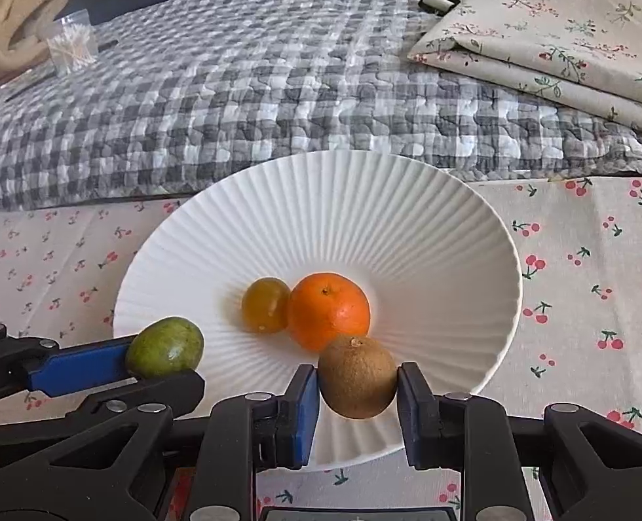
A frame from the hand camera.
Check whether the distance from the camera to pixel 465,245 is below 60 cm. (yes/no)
Yes
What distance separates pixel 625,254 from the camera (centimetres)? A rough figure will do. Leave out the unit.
26
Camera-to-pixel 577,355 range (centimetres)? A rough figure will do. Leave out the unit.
23
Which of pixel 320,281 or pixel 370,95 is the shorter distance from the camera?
pixel 320,281
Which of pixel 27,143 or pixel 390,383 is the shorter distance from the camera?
pixel 390,383
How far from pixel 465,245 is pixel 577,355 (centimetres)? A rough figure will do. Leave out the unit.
9
